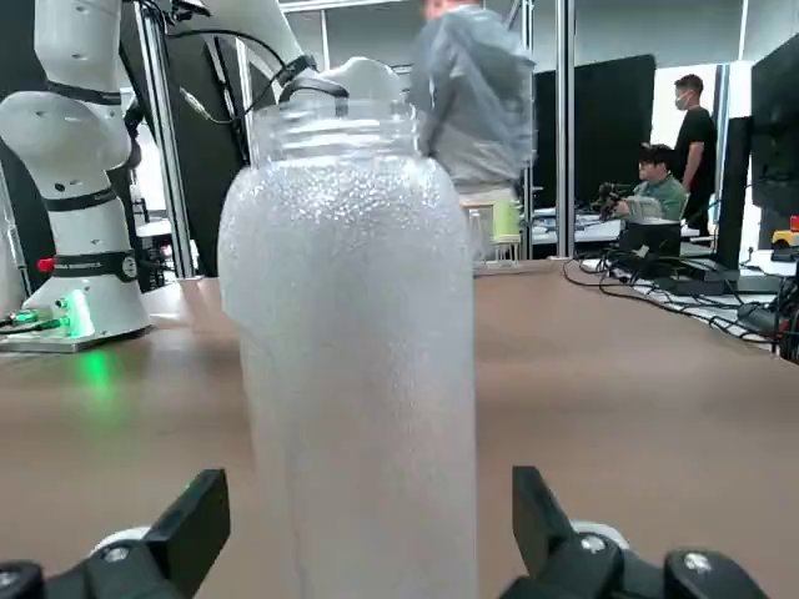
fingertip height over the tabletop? approximately 130 millimeters
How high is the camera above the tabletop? approximately 217 millimeters
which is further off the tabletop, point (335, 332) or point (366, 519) point (335, 332)
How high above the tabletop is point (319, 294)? approximately 190 millimeters
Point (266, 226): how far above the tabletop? approximately 210 millimeters
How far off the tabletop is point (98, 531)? approximately 0 millimeters
